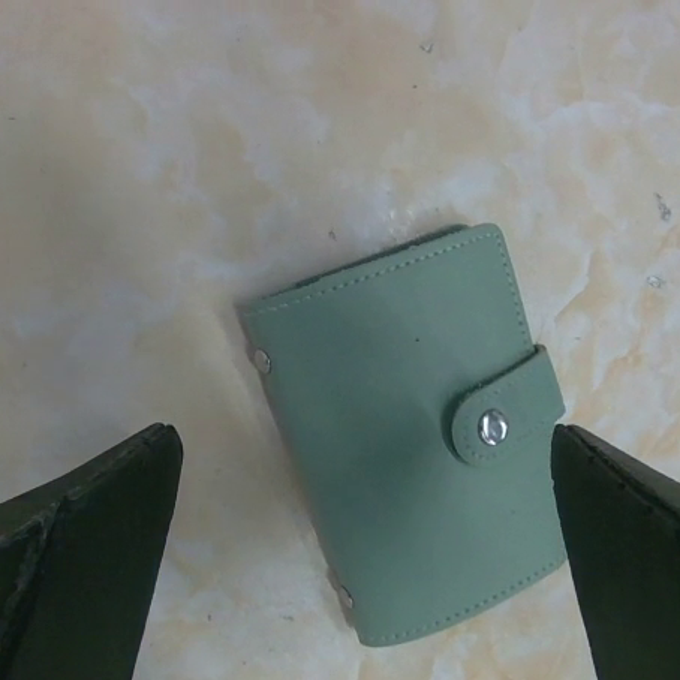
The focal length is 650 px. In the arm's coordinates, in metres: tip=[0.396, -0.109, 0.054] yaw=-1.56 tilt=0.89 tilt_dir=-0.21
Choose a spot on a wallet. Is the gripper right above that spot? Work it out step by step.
Wallet: pixel (408, 378)
Spot straight below the gripper: (342, 432)
Gap right in the picture ≈ 0.018 m
Gap up in the picture ≈ 0.014 m
Picture right, in the arm's axes = (cos(yaw), sin(yaw)) = (cos(-1.56), sin(-1.56)) = (0.011, -1.000)
Picture up, in the arm's axes = (-sin(yaw), cos(yaw)) = (1.000, 0.011)
Move = gap right × picture right + gap up × picture up = 0.018 × (0.011, -1.000) + 0.014 × (1.000, 0.011) = (0.014, -0.018) m
New position = tip + move = (0.396, -0.109) + (0.014, -0.018) = (0.410, -0.127) m
Length of the move = √(0.014² + (-0.018)²) = 0.023 m
Lined up (within 0.02 m)? 0.023 ≥ 0.02, so no
